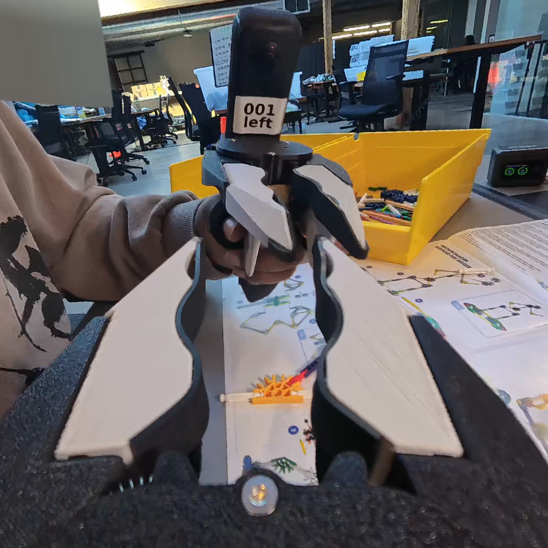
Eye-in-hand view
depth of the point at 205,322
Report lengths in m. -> 0.348m
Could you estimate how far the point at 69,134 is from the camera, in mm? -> 4342mm
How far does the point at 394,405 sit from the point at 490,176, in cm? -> 65.8cm
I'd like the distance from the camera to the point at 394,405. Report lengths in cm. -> 7.0cm
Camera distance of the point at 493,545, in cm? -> 5.1cm
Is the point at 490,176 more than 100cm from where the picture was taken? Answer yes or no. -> no
